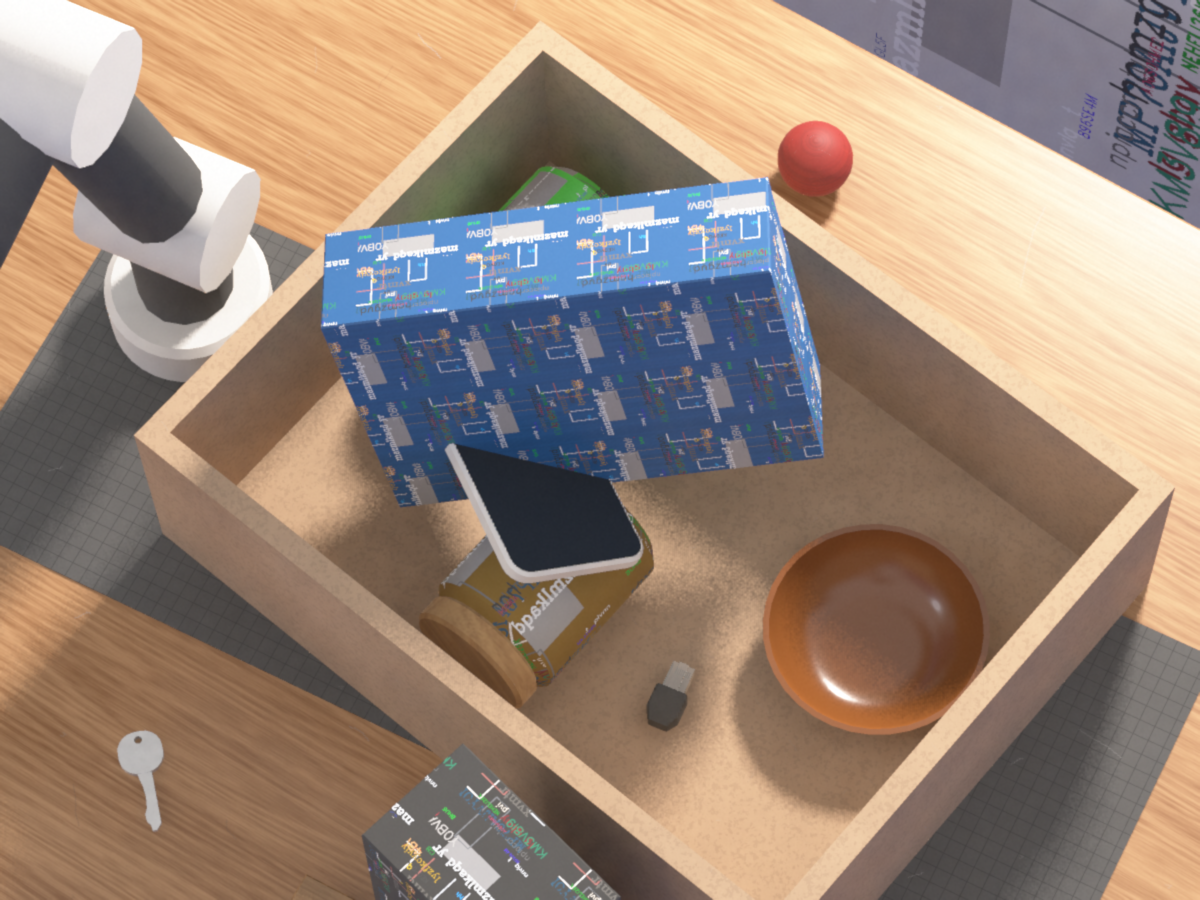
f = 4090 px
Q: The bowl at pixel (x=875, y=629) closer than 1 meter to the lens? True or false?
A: false
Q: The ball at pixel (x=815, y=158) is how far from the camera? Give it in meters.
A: The z-distance from the camera to the ball at pixel (x=815, y=158) is 2.12 meters.
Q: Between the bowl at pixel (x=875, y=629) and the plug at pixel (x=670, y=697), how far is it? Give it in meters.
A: The real-world distance between the plug at pixel (x=670, y=697) and the bowl at pixel (x=875, y=629) is approximately 0.11 meters.
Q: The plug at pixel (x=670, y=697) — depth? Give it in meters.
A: The z-distance from the camera to the plug at pixel (x=670, y=697) is 2.02 meters.
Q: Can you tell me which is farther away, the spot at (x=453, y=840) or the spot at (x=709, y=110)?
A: Ranking the spot at (x=453, y=840) and the spot at (x=709, y=110) by depth, the farther comes out as the spot at (x=709, y=110).
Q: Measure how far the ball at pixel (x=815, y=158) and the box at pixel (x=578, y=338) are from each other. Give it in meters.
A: The distance from the ball at pixel (x=815, y=158) to the box at pixel (x=578, y=338) is 0.27 meters.
